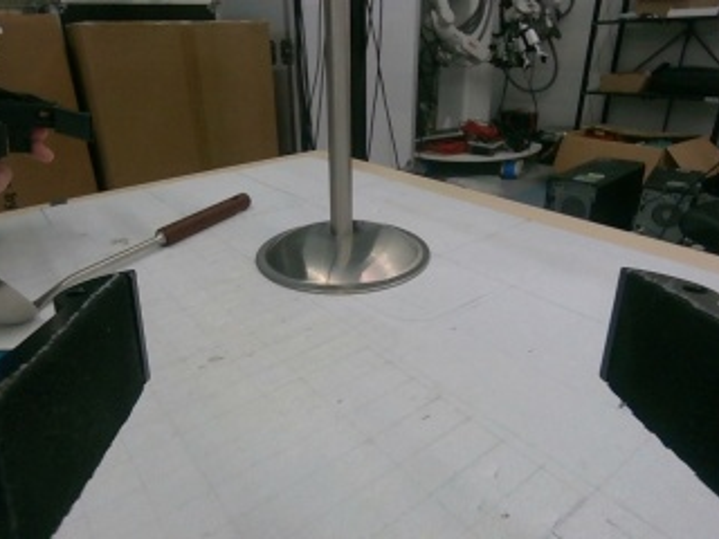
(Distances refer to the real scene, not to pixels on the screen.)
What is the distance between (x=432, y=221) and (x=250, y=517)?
35.4 cm

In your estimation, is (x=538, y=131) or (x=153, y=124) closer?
(x=153, y=124)

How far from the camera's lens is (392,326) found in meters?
0.317

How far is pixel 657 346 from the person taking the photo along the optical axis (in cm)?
7.9

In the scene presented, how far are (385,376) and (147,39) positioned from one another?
146.5 cm

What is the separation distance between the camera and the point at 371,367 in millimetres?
278

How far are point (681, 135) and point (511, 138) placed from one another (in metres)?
0.942

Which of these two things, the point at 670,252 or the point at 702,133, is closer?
the point at 670,252

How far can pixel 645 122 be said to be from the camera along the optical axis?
3.063 meters

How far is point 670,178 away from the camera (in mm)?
1776

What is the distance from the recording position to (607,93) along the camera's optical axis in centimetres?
304.7

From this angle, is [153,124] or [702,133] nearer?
[153,124]

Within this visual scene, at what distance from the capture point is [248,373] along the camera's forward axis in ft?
0.897

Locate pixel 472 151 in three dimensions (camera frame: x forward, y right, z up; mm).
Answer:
(2960, 667, 700)

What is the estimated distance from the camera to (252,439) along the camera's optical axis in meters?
0.228

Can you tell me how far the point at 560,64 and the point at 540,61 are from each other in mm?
147

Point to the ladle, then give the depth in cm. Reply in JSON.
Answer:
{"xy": [73, 270], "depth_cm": 41.1}

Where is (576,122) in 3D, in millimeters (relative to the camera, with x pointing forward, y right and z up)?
(3232, 1379, 942)
